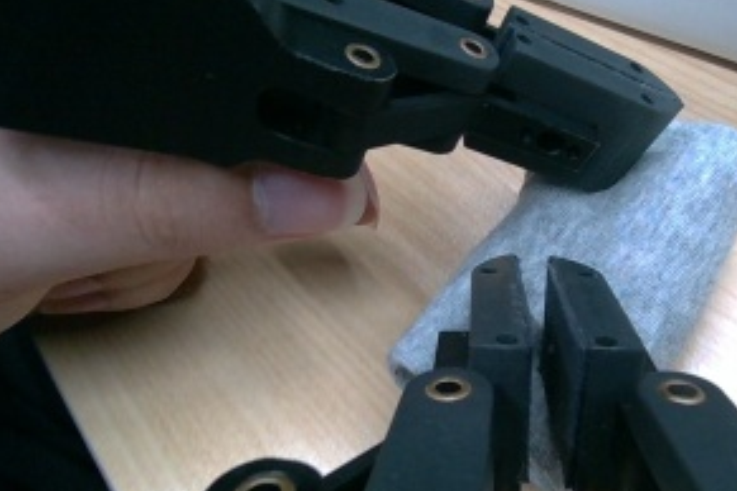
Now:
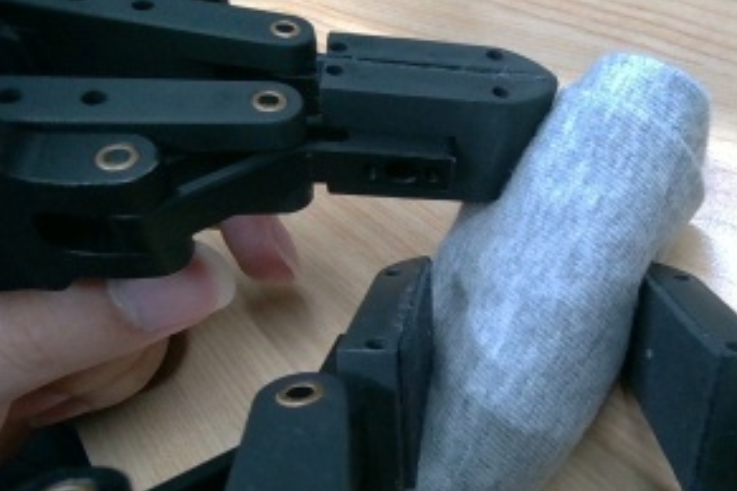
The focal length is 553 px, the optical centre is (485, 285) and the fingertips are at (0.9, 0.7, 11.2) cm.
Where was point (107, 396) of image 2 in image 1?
[129, 298]
